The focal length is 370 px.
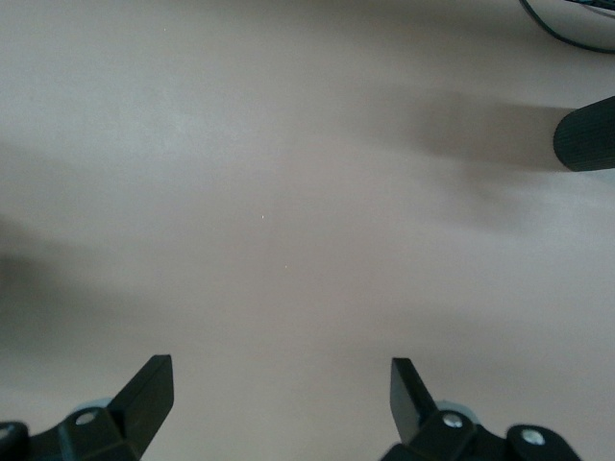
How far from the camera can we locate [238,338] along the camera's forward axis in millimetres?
597

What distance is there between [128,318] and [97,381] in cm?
12.2

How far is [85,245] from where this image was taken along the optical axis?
0.586 metres

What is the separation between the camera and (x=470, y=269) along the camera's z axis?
585 mm

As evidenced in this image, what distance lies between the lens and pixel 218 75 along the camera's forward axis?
0.562 metres

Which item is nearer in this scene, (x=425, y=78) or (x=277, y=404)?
(x=425, y=78)

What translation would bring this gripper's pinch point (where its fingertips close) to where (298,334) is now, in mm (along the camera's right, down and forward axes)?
(-8, 105, 432)

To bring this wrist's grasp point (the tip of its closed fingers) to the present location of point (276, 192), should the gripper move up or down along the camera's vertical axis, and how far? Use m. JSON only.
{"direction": "up", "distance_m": 0.121}

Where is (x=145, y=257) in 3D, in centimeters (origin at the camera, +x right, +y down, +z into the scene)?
(-26.0, 4.1, 58.7)

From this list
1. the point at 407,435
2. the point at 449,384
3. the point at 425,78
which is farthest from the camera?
the point at 449,384

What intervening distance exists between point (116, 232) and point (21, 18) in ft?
1.142

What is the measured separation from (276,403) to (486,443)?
1.843ft

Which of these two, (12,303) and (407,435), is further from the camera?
(12,303)

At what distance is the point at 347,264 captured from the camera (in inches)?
23.05

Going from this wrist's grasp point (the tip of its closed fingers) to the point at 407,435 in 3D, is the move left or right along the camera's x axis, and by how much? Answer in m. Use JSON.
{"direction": "right", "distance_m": 0.044}

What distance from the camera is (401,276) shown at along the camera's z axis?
58.6cm

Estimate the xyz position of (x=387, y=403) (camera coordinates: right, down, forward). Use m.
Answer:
(0.127, 0.281, 0.605)

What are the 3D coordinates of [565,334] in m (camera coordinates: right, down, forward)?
(0.411, 0.166, 0.593)

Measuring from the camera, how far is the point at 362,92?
1.846 feet

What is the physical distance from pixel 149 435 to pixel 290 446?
565 millimetres

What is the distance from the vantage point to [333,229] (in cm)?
58.1

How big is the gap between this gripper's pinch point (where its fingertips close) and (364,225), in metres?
0.433

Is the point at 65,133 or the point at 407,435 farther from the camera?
the point at 65,133

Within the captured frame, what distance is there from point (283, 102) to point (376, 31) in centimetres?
17.4

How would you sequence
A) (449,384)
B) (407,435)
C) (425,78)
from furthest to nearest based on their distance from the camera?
(449,384) → (425,78) → (407,435)

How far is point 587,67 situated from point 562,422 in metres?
0.563

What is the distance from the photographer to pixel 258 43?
0.557 m
